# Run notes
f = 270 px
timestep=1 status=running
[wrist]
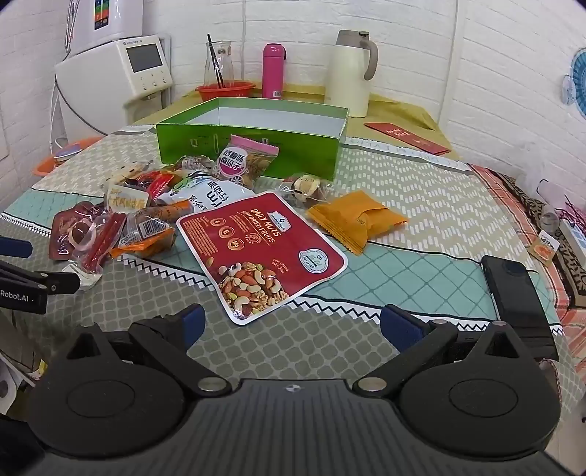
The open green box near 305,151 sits 13.2 inches from the camera.
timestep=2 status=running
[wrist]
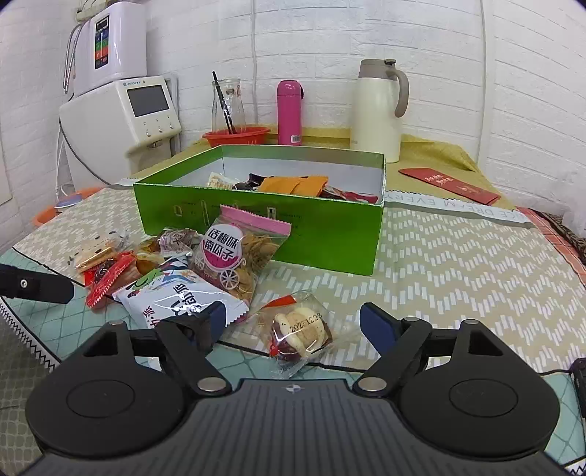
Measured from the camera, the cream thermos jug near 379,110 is 22.3 inches away.
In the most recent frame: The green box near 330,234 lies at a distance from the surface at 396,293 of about 3.0 inches.
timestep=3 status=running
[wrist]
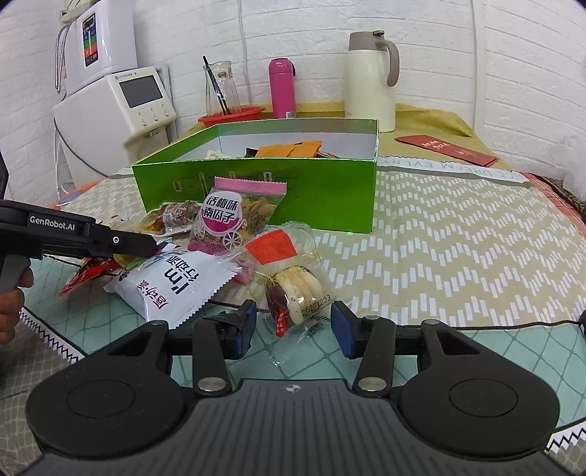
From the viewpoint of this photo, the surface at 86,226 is 5.6 inches away.
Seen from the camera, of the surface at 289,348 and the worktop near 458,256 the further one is the worktop near 458,256.
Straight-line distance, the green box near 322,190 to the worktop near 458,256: 5.2 inches.
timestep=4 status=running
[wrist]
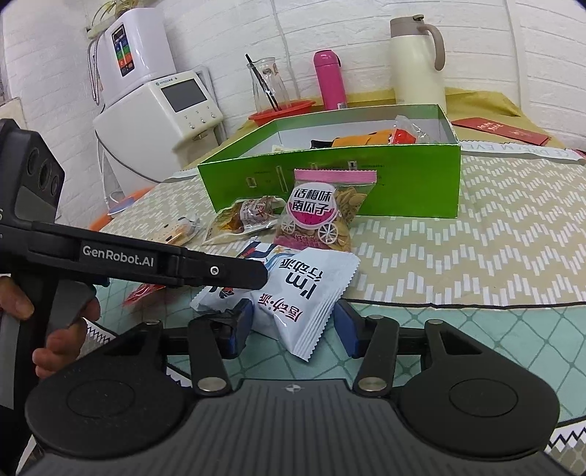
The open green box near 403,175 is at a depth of 8.4 inches.
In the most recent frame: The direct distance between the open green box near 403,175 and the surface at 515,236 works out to 4.5 inches.
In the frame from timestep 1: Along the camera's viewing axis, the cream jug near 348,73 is 25.2 inches out.
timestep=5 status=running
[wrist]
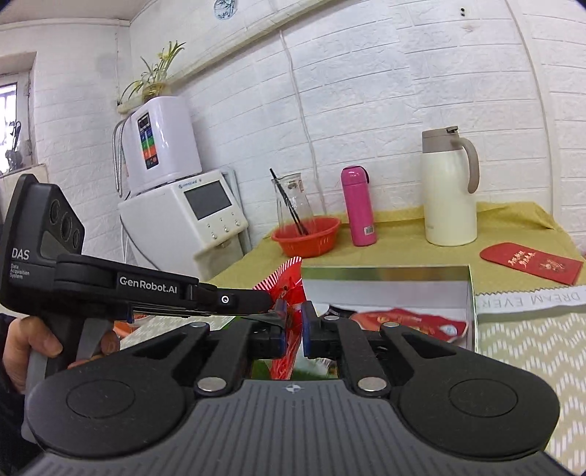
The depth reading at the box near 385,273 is 14.7 inches.
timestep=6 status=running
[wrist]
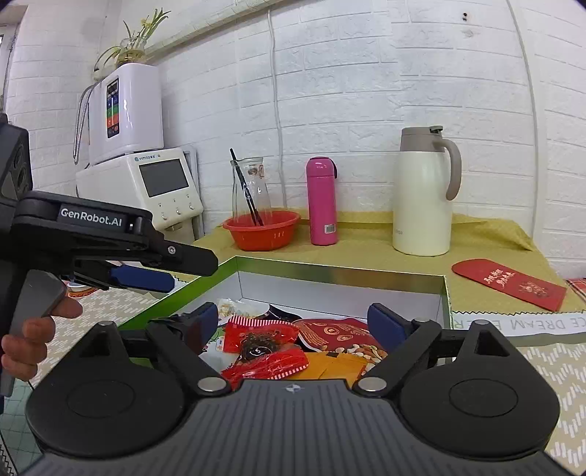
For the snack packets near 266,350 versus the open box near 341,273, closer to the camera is the snack packets.
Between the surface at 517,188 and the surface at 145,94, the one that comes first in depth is the surface at 517,188.
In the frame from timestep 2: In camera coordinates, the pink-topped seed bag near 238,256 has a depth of 7.9 inches.
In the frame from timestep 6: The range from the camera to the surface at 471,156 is 20.4 inches.
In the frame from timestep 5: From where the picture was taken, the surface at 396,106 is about 23.8 inches away.
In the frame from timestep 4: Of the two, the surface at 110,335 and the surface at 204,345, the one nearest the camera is the surface at 204,345.
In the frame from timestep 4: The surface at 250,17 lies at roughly 24.7 inches from the camera.
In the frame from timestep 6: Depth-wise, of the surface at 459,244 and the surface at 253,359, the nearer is the surface at 253,359.
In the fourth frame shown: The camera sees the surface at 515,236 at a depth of 6.8 inches.
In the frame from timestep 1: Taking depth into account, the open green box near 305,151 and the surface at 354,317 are 8.6 inches apart.
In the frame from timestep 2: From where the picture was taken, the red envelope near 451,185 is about 18.7 inches away.
